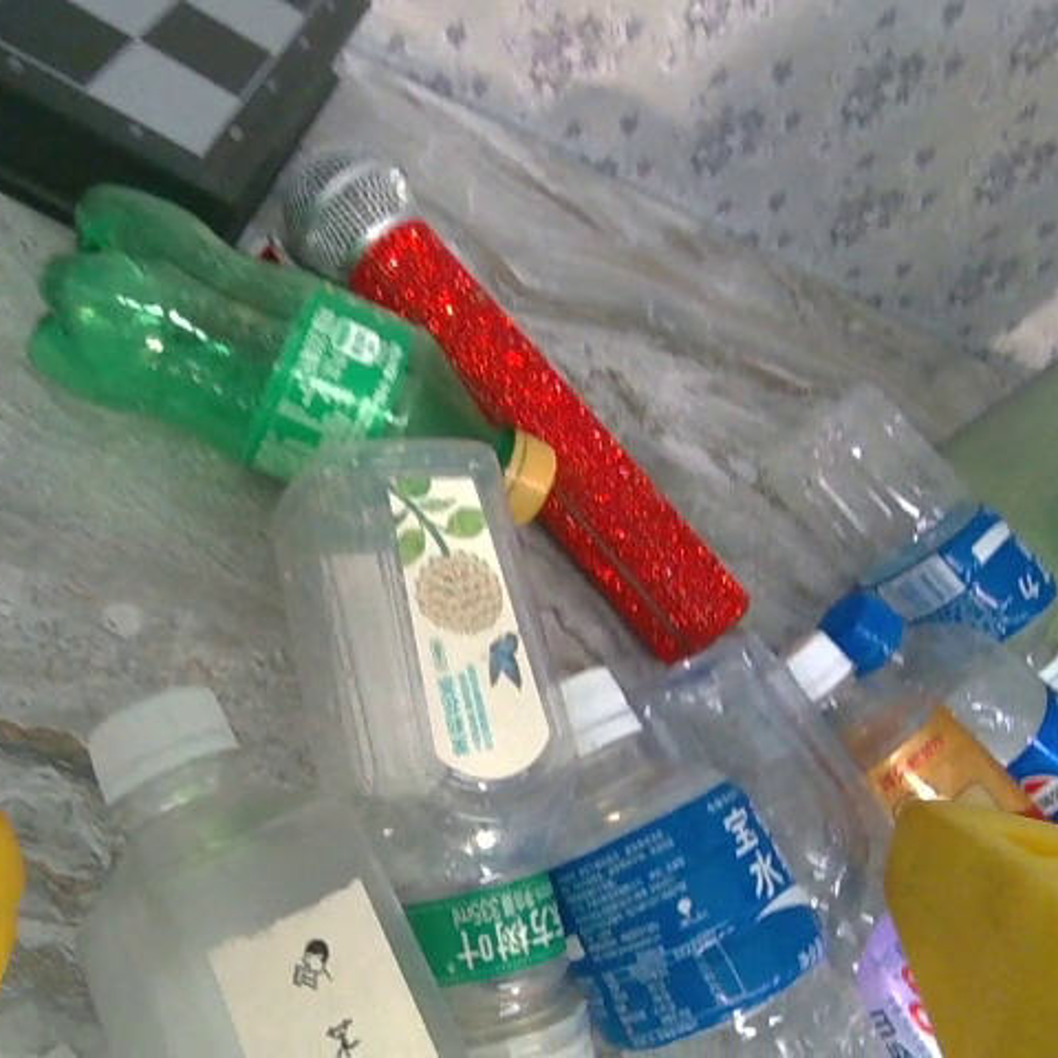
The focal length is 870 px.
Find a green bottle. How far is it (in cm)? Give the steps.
Location: (217, 355)
Endpoints: (254, 466), (342, 288)
Size in pixels = sqrt((342 - 254)**2 + (466 - 288)**2) = 199 px
Real size ~ 5.8 cm
Depth = focal length * real size / size in pixels = 870 * 5.8 / 199 = 25.4 cm
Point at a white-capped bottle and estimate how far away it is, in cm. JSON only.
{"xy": [252, 904], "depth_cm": 16.1}
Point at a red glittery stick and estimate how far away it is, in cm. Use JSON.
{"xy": [558, 441], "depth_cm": 30.3}
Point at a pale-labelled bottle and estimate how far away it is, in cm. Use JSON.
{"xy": [426, 640], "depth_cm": 20.6}
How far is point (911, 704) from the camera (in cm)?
29.0
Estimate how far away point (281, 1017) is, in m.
0.153
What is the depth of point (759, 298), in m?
0.505
